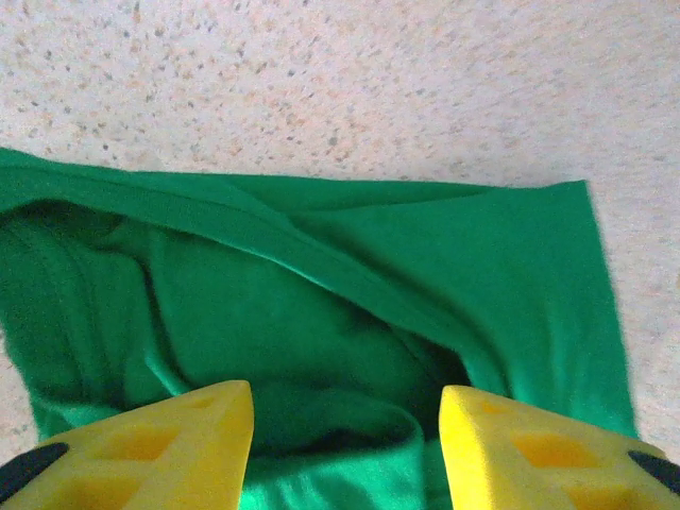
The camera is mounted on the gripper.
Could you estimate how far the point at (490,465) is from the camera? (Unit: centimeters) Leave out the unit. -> 6.4
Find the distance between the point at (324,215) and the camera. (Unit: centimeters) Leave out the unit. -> 18.3
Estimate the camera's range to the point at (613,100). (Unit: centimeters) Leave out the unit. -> 28.8
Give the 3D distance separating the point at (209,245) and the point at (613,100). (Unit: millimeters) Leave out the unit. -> 296
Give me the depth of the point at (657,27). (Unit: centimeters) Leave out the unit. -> 31.2
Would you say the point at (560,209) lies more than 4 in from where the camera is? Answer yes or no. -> yes
